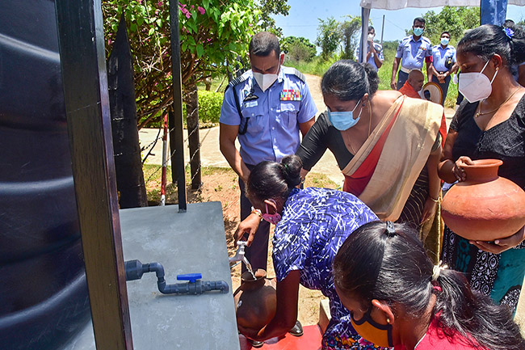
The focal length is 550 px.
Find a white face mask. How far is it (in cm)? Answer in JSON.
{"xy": [476, 85], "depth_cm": 198.2}
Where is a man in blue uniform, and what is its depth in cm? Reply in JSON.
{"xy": [262, 128], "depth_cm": 262.9}
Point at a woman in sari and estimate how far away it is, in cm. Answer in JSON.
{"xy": [380, 145], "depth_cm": 220.1}
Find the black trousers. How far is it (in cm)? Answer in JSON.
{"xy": [260, 235], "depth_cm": 266.6}
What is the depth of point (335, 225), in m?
1.77
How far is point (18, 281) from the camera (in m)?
1.23
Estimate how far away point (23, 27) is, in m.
1.21
